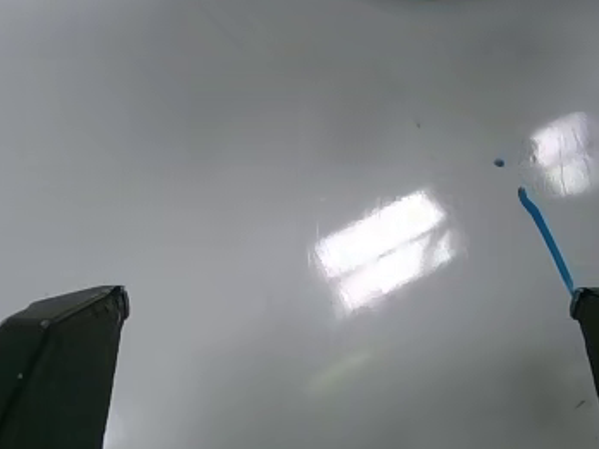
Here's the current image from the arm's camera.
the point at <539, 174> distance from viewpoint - 18.1cm
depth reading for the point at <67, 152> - 17.1cm
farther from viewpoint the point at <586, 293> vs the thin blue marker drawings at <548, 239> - the thin blue marker drawings at <548, 239>
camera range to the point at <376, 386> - 15.9cm
